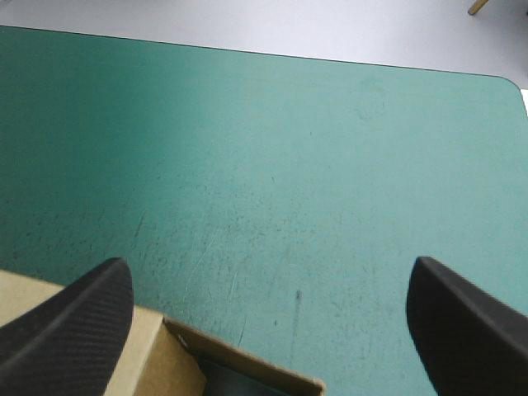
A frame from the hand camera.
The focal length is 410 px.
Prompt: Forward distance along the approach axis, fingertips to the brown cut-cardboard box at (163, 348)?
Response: 10.5 cm

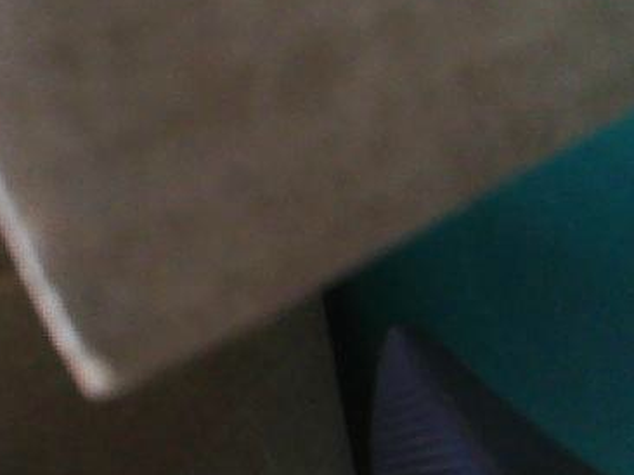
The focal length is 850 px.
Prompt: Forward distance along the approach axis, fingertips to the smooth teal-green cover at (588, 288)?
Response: 1.0 cm

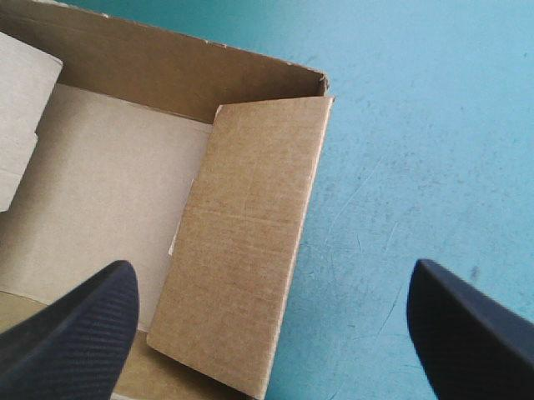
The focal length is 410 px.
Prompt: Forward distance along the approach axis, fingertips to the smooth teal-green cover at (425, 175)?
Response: 23.7 cm

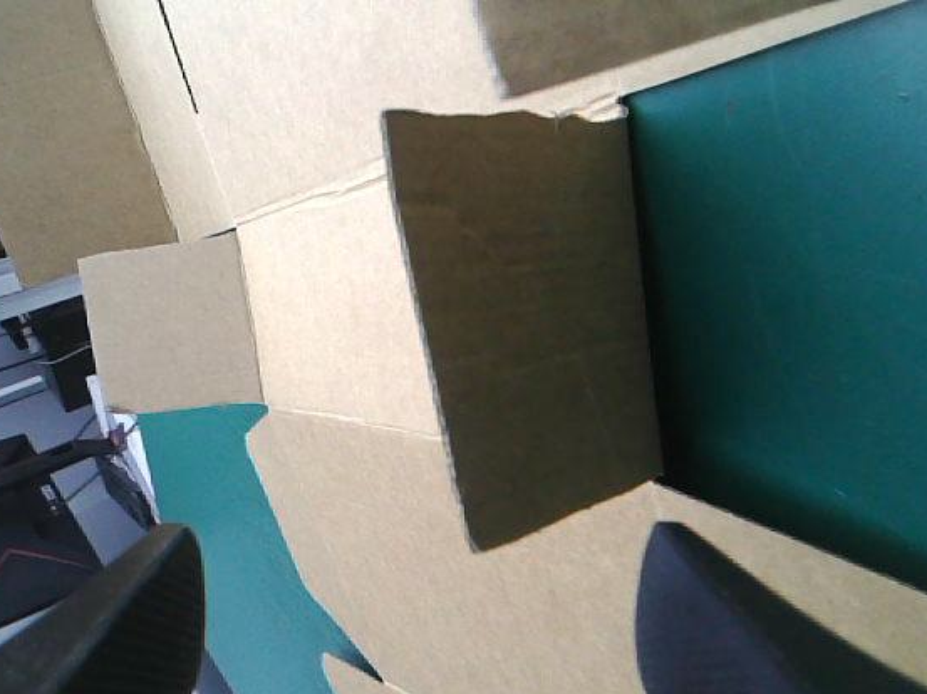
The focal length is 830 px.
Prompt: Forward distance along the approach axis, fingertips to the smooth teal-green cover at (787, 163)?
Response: 7.9 cm

